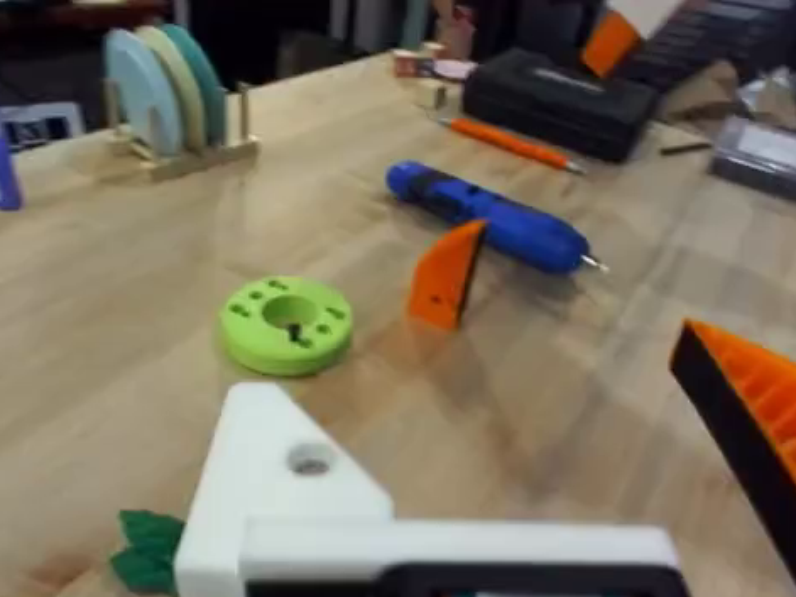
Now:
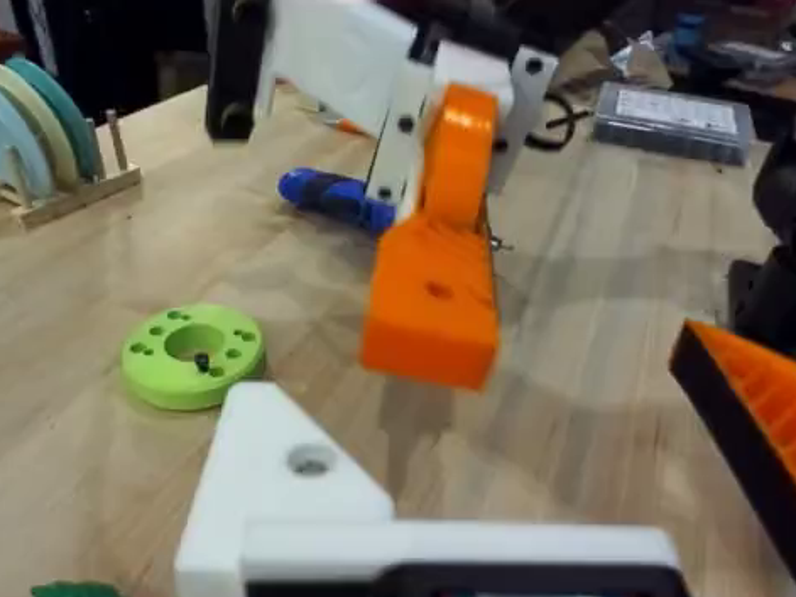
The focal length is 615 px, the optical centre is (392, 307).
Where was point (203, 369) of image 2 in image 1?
[294, 339]
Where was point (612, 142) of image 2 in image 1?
[729, 179]
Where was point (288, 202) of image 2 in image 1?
[392, 192]
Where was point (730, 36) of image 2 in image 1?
out of view
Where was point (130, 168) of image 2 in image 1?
[251, 139]
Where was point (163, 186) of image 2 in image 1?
[277, 161]
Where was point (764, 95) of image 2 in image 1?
out of view
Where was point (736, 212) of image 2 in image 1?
out of view
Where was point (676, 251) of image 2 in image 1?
[781, 300]
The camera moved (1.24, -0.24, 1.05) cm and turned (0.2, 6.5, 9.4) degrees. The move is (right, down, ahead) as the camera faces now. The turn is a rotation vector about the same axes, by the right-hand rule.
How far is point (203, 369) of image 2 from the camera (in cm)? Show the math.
Same point in image 1: (294, 339)
Lens distortion: small
Corrected for the turn = (294, 339) rotated by (-0.2, -6.5, -9.4) degrees = (228, 364)
Disparity in x = 228 - 203 = 25 px
Pixels from centre = 228 - 392 = -164 px
Depth = (focal length * move right - pixels from centre * move ahead) / disparity = (615 * 1.24 - (-164) * 1.05) / 25 = (762.6 - (-172.2)) / 25 = 934.8 / 25 = 37.4 cm
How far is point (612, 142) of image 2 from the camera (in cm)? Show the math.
Same point in image 1: (729, 179)
Lens distortion: small
Corrected for the turn = (729, 179) rotated by (-0.2, -6.5, -9.4) degrees = (620, 143)
Disparity in x = 620 - 612 = 8 px, too small to triangulate
Estimated depth ≈ 80.6 cm
